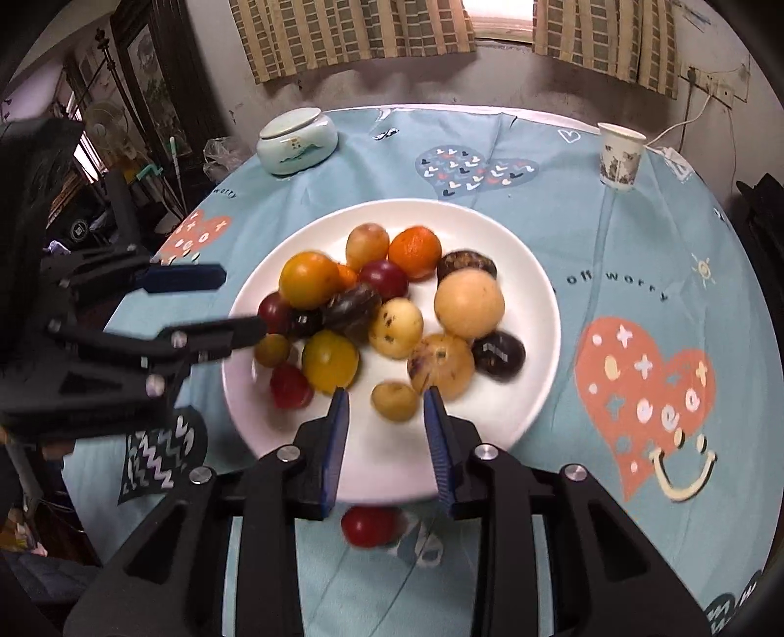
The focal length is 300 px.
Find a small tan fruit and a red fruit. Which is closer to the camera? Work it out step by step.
Small tan fruit: at (395, 402), depth ~ 17.3 cm
Red fruit: at (368, 527), depth ~ 13.9 cm
Comparison: 13.9 < 17.3
Answer: red fruit
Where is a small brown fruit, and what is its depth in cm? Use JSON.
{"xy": [272, 349], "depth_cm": 20.8}
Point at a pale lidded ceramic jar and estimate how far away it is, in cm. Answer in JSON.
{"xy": [297, 142], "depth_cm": 37.9}
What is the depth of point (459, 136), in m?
0.405
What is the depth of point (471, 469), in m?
0.074
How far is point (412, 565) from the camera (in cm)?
13.8
